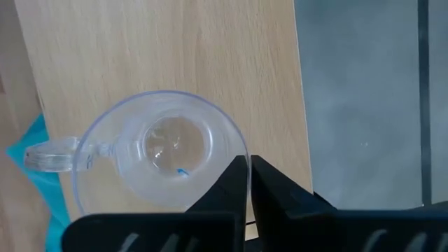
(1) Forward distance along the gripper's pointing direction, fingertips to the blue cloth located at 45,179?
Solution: 14.0 centimetres
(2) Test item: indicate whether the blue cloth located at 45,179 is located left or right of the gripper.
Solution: left
